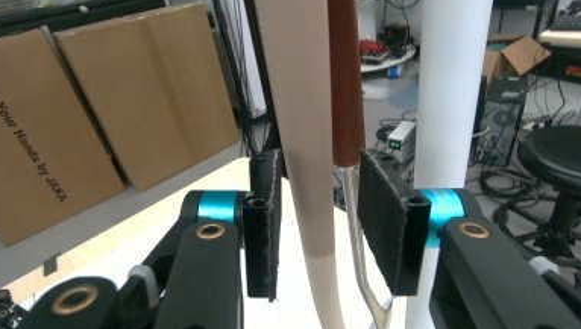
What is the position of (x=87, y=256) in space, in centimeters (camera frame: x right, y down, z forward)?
(-37.3, 17.0, 59.7)

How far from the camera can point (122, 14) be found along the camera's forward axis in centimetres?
172.6

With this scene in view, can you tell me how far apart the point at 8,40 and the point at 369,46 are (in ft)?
7.81

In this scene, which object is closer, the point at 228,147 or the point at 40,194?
the point at 40,194

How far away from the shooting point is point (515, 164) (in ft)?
5.14

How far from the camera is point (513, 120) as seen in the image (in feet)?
4.80

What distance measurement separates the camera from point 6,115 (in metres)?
1.48

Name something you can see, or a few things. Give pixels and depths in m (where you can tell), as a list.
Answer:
- pale spoon [299, 135]
- brown cardboard box [37, 126]: 1.569 m

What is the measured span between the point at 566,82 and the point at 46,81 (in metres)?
3.15

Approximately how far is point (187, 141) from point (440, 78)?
2.01 metres

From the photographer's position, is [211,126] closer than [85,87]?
No

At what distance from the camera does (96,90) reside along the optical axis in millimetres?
1610

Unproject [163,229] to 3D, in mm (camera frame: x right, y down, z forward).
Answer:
(-237, 121, 609)

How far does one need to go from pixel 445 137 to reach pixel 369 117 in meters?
2.25

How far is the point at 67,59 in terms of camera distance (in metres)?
1.54

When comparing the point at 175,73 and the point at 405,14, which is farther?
the point at 405,14

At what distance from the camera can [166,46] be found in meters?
1.75

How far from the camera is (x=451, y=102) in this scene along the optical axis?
0.11 m
